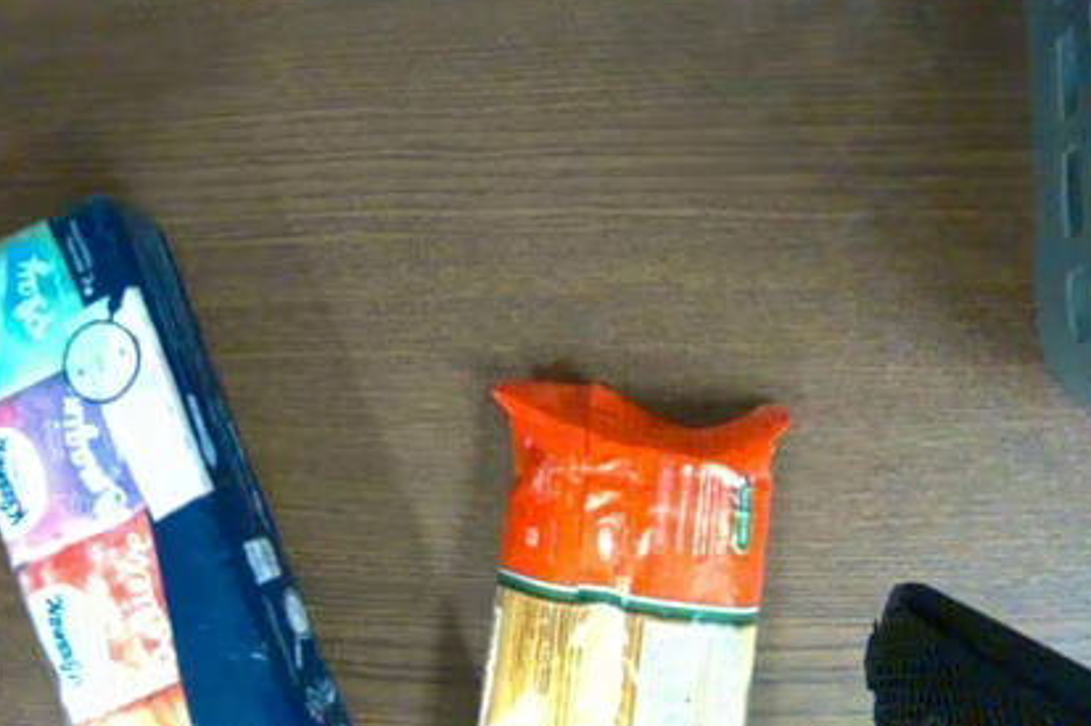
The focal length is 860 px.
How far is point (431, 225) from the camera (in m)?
0.327
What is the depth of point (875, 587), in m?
0.285
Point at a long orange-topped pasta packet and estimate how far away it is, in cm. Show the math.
Position in the image: (637, 534)
Endpoints: (501, 593), (757, 609)
Size in pixels = sqrt((757 - 501)^2 + (609 - 593)^2) = 256 px
True size: about 8.0 cm
Distance = focal length * true size / size in pixels = 860 * 8.0 / 256 = 26.9 cm
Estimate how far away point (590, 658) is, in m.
0.266
